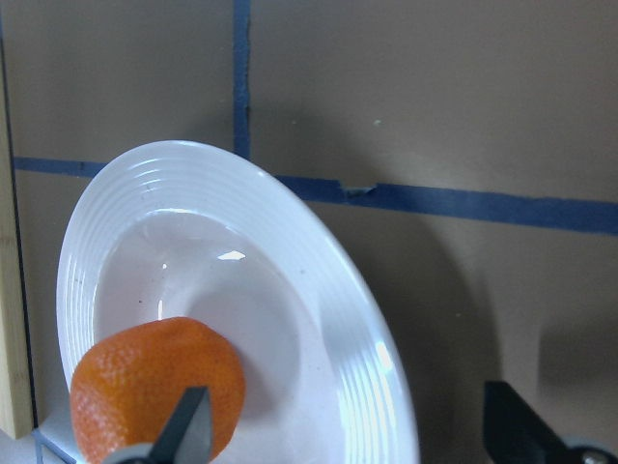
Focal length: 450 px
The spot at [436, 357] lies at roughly 170 millimeters from the camera.
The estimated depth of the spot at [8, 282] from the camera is 358 millimeters.
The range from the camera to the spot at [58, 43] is 285 millimeters.
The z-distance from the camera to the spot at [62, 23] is 280 millimeters.
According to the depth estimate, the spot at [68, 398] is 348 millimeters from the camera.
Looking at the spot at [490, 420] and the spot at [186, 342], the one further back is the spot at [186, 342].
